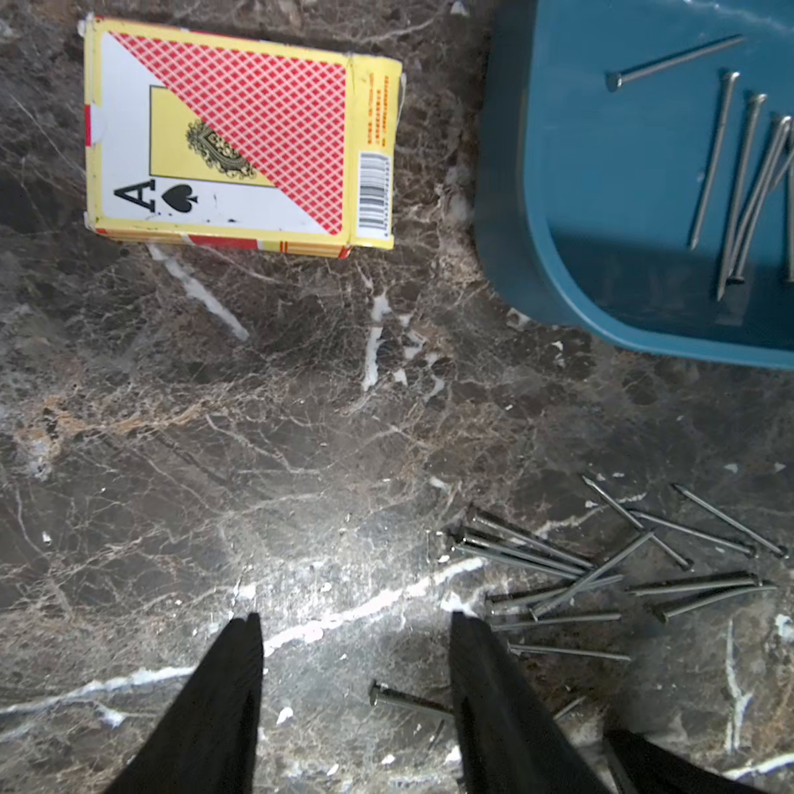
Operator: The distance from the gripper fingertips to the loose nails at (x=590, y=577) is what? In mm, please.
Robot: 168 millimetres
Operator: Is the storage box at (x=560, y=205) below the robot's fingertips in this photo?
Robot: no
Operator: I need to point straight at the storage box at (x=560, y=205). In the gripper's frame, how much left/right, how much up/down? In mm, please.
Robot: 89 millimetres right, then 66 millimetres up
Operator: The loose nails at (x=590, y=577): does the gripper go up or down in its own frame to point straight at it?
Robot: down
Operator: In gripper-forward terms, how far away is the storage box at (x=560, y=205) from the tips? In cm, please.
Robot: 14.6 centimetres
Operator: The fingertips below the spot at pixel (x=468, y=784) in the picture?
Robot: no
